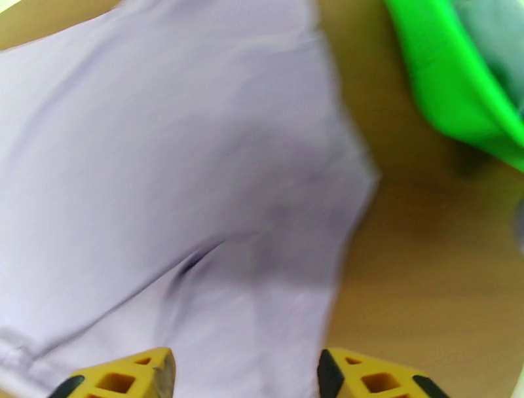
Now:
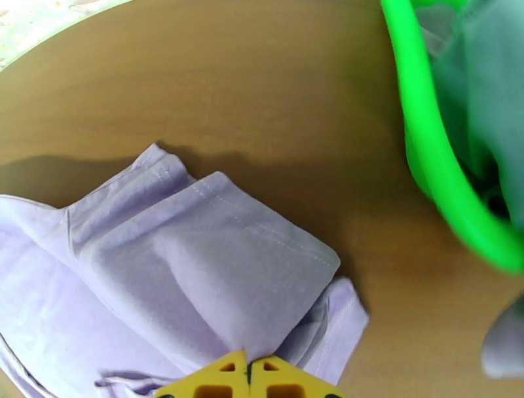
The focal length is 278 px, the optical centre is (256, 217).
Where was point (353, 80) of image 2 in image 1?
[381, 39]
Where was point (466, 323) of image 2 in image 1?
[486, 247]
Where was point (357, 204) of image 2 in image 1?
[398, 127]
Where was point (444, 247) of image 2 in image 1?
[462, 175]
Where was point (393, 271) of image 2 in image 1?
[431, 189]
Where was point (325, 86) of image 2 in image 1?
[361, 38]
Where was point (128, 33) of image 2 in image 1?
out of view
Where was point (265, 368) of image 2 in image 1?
on the gripper
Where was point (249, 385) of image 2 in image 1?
on the gripper
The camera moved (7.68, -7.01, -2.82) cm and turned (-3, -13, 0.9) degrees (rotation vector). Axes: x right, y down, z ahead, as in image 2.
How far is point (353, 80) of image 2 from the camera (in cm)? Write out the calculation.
Same point in image 1: (381, 39)
Lens distortion: too large to triangulate
Estimated depth ≈ 17.7 cm
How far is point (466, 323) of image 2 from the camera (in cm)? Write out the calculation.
Same point in image 1: (486, 247)
Lens distortion: too large to triangulate
Estimated depth ≈ 15.7 cm
